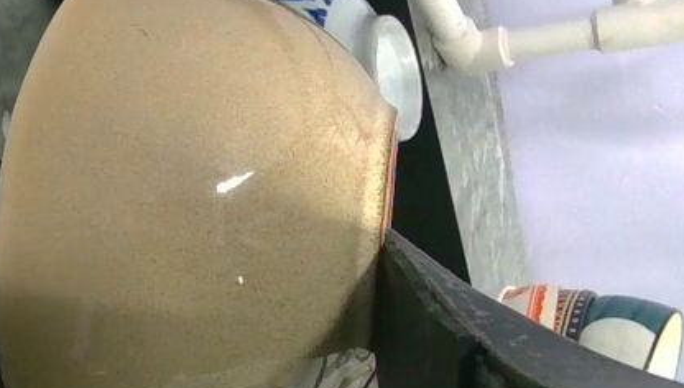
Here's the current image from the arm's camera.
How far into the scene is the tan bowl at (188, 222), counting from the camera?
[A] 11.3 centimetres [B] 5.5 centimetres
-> [A]
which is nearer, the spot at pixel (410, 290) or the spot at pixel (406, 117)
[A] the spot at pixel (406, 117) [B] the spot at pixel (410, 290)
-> [B]
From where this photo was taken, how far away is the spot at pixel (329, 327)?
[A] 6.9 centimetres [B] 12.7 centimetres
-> [B]
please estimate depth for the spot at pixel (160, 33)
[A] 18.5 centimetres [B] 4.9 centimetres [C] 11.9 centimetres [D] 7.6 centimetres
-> [C]
